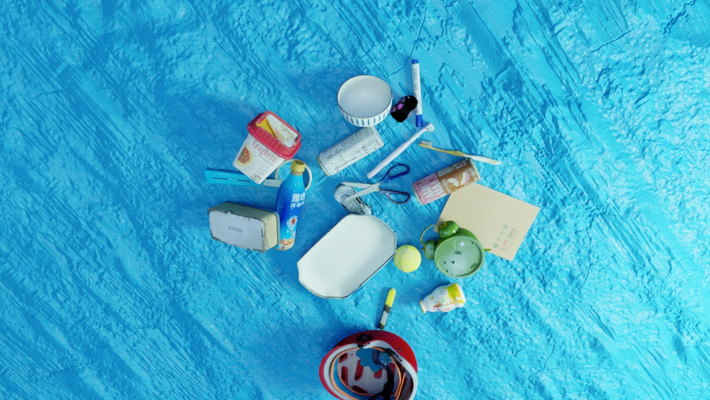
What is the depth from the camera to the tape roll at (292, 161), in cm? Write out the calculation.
Opposite edges: (276, 169), (312, 182)
Actual span across the line of sight ≈ 8.9 cm
Apparent span = √((312 − 276)² + (182 − 169)²) = 38 px
Focal length ≈ 510 px
Depth = focal length × actual span / apparent span = 510 × 8.9 / 38 = 119.4 cm
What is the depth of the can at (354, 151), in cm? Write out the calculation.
Opposite edges: (320, 167), (378, 133)
Actual span across the line of sight ≈ 15.1 cm
Apparent span = √((378 − 320)² + (167 − 133)²) = 67 px
Depth = focal length × actual span / apparent span = 510 × 15.1 / 67 = 114.9 cm
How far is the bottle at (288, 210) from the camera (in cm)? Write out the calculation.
Opposite edges: (298, 159), (280, 249)
Actual span across the line of sight ≈ 21.1 cm
Apparent span = √((298 − 280)² + (249 − 159)²) = 92 px
Depth = focal length × actual span / apparent span = 510 × 21.1 / 92 = 117.0 cm
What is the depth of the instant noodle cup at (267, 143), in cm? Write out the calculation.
Opposite edges: (285, 121), (244, 175)
Actual span across the line of sight ≈ 14.8 cm
Apparent span = √((285 − 244)² + (175 − 121)²) = 68 px
Depth = focal length × actual span / apparent span = 510 × 14.8 / 68 = 111.0 cm
